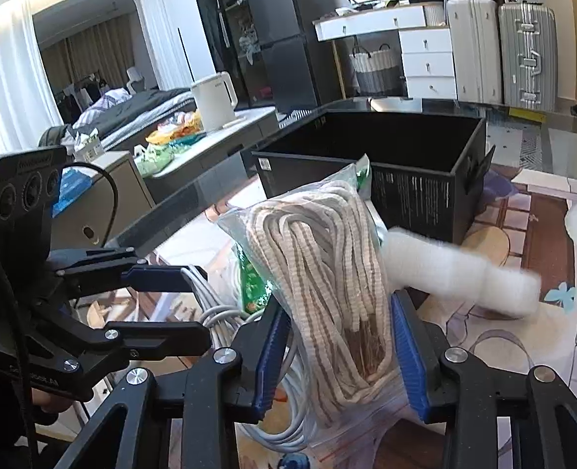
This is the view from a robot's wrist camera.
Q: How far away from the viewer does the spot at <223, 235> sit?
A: 0.306 metres
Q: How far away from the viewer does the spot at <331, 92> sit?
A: 2.240 metres
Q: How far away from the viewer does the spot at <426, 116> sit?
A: 0.245 metres
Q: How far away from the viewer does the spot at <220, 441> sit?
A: 0.050 metres
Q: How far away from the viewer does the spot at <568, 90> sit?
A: 1.222 metres
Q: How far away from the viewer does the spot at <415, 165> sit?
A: 0.279 metres
